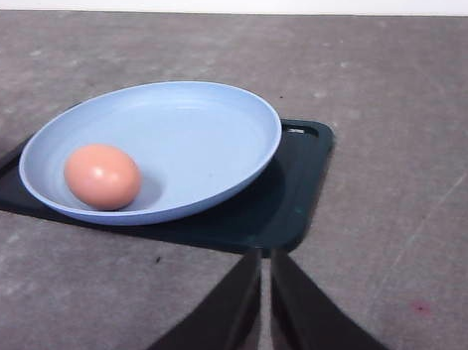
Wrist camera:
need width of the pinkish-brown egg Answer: I'd estimate 53 millimeters.
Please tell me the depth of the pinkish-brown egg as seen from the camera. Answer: Approximately 298 millimeters.
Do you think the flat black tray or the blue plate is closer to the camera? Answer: The flat black tray, I think.
